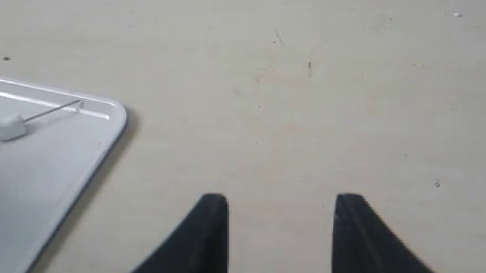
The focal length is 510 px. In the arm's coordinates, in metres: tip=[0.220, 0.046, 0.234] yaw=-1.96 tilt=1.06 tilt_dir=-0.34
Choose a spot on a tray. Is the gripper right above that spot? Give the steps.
Tray: at (19, 188)
Where the gripper would land: below the picture
Gap right in the picture ≈ -0.245 m
Gap up in the picture ≈ 0.170 m
Picture right, in the arm's axes = (cos(yaw), sin(yaw)) = (cos(-1.96), sin(-1.96)) = (-0.379, -0.925)
Picture up, in the arm's axes = (-sin(yaw), cos(yaw)) = (0.925, -0.379)
Move = gap right × picture right + gap up × picture up = -0.245 × (-0.379, -0.925) + 0.170 × (0.925, -0.379) = (0.250, 0.162) m
Goal = tip + move = (0.220, 0.046) + (0.250, 0.162) = (0.470, 0.208) m
Distance to move = √(0.250² + 0.162²) = 0.298 m
Lined up (within 0.02 m)? 0.298 ≥ 0.02, so no
